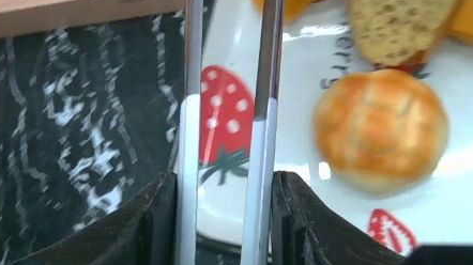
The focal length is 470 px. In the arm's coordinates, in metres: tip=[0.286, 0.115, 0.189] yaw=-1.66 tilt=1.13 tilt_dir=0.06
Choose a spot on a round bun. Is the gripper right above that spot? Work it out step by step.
Round bun: pixel (381, 120)
Where the gripper would land: (307, 209)
Gap right in the image ≈ 0.051 m
Gap up in the image ≈ 0.047 m
Image right, in the arm's axes = (cos(yaw), sin(yaw)) = (cos(-1.66), sin(-1.66)) = (-0.089, -0.996)
Image up, in the arm's axes = (-sin(yaw), cos(yaw)) = (0.996, -0.089)
Move = gap right * image right + gap up * image up = 0.051 * (-0.089, -0.996) + 0.047 * (0.996, -0.089) = (0.042, -0.055) m
Goal = tip + move = (0.286, 0.115) + (0.042, -0.055) = (0.328, 0.060) m
Distance to move = sqrt(0.042^2 + (-0.055)^2) = 0.069 m
Lined up (within 0.02 m)? 0.069 >= 0.02, so no
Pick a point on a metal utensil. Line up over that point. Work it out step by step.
Metal utensil: pixel (258, 208)
Where the gripper would land: (307, 209)
Gap right in the image ≈ 0.014 m, after correcting for the viewing angle (in raw pixels, the point is left of the landing spot)
Gap up in the image ≈ -0.010 m
Image right, in the arm's axes = (cos(yaw), sin(yaw)) = (cos(-1.66), sin(-1.66)) = (-0.089, -0.996)
Image up, in the arm's axes = (-sin(yaw), cos(yaw)) = (0.996, -0.089)
Move = gap right * image right + gap up * image up = 0.014 * (-0.089, -0.996) + (-0.010) * (0.996, -0.089) = (-0.011, -0.013) m
Goal = tip + move = (0.286, 0.115) + (-0.011, -0.013) = (0.275, 0.102) m
Distance to move = sqrt((-0.011)^2 + (-0.013)^2) = 0.017 m
Lined up to begin with (within 0.02 m)? 0.017 < 0.02, so yes
